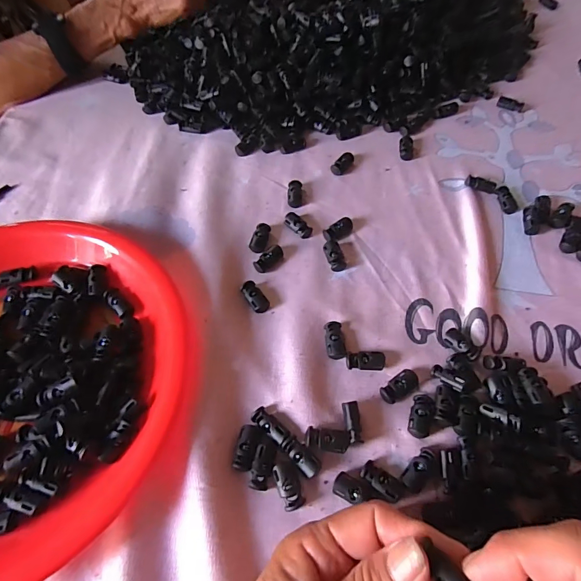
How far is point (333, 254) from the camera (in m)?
0.335
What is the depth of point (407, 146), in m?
0.407
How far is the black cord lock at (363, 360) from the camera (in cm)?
28.8
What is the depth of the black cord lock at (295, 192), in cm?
37.5
